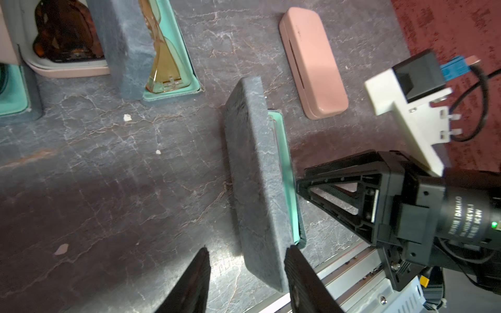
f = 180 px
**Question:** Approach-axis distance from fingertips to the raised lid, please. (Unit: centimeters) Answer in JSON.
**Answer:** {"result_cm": 5.9}

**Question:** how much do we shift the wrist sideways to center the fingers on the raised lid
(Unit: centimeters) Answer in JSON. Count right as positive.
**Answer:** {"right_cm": 0.3}

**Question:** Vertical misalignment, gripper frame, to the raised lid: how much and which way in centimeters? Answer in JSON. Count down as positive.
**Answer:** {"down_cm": -0.8}

